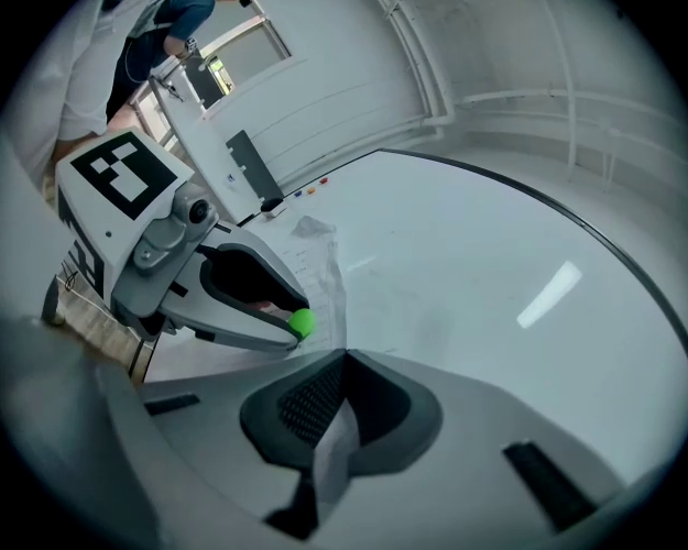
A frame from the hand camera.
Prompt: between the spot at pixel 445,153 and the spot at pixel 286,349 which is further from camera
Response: spot at pixel 445,153

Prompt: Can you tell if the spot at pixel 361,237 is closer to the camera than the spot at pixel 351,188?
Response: Yes.

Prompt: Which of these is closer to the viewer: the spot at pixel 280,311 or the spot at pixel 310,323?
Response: spot at pixel 310,323

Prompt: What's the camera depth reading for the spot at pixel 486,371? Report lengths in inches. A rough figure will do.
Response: 3

